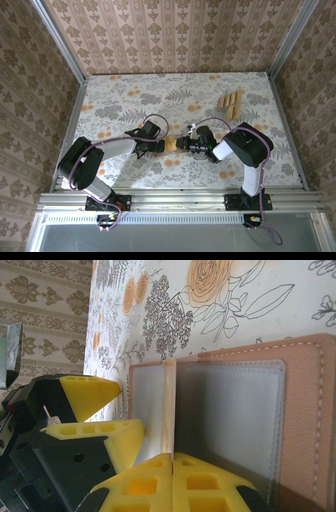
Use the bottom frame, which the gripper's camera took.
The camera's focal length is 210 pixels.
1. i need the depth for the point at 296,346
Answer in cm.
6.5cm.
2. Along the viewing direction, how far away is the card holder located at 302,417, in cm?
6.2cm.
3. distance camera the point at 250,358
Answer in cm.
8.1cm.
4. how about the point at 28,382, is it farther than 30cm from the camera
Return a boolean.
True
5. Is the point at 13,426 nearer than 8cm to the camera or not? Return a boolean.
False
